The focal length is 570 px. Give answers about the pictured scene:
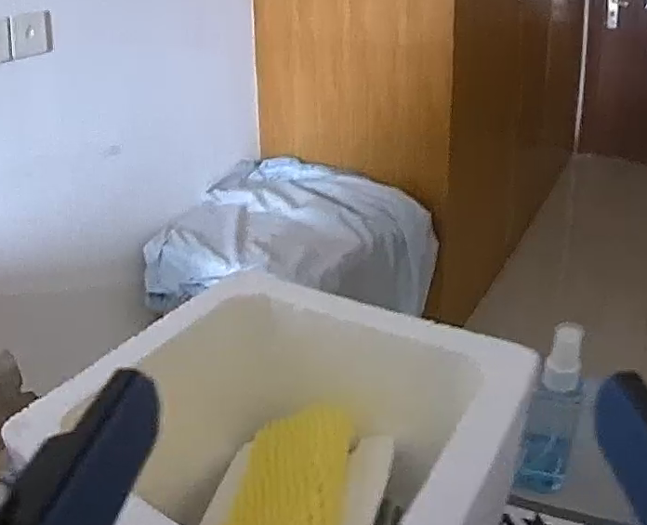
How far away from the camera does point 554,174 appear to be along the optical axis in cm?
288.7

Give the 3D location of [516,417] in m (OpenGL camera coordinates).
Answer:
(0.079, -0.066, -0.221)

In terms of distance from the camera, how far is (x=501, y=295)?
201.9 centimetres

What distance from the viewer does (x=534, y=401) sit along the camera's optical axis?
0.340m

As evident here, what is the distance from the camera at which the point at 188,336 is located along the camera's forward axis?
28.6 cm

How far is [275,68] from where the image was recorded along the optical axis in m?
1.541

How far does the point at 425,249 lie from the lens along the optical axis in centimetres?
141.4

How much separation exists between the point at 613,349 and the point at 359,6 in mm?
1313

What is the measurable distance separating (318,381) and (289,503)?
0.076m

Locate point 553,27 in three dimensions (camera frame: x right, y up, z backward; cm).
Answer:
(103.6, 106.1, -227.6)

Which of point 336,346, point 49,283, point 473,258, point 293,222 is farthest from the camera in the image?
point 473,258

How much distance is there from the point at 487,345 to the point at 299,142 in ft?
4.602

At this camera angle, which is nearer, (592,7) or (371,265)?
(371,265)

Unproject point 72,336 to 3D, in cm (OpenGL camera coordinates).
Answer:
(-59.1, -18.2, -124.6)

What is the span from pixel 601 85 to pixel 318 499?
3701mm

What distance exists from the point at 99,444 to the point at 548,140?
2805mm

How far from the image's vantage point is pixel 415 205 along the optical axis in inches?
55.88

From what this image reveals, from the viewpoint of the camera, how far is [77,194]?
3.852 feet

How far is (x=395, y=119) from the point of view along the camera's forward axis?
1410mm

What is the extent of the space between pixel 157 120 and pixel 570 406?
121.4 centimetres

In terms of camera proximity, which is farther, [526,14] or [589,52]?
[589,52]

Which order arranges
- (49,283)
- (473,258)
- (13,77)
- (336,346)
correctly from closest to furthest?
(336,346), (13,77), (49,283), (473,258)

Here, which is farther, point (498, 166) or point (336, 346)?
point (498, 166)
